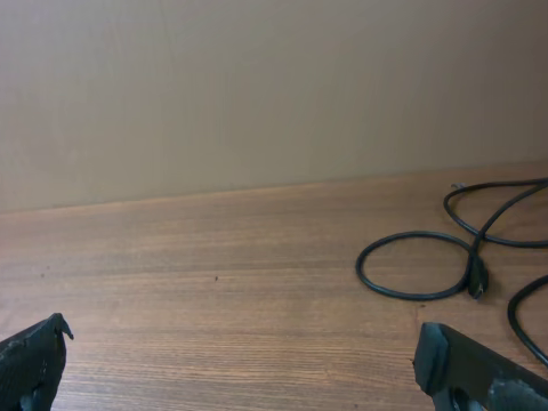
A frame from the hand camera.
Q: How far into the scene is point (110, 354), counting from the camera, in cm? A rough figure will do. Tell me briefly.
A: From the viewpoint of this photo, point (110, 354) is 34 cm away.
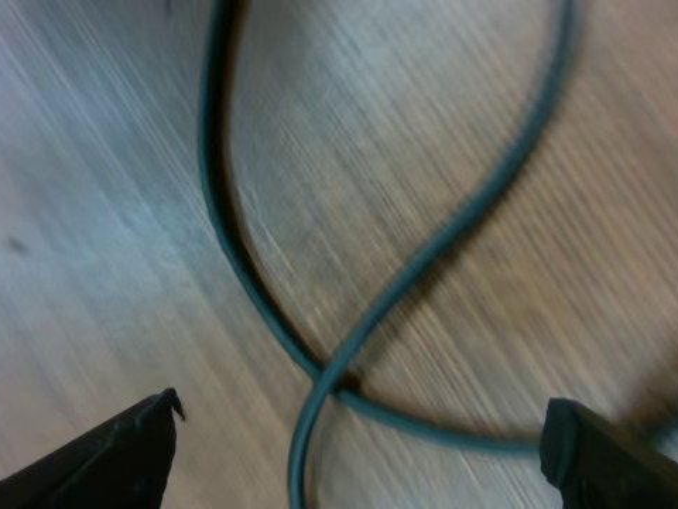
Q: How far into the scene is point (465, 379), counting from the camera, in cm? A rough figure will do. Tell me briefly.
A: From the viewpoint of this photo, point (465, 379) is 13 cm away.
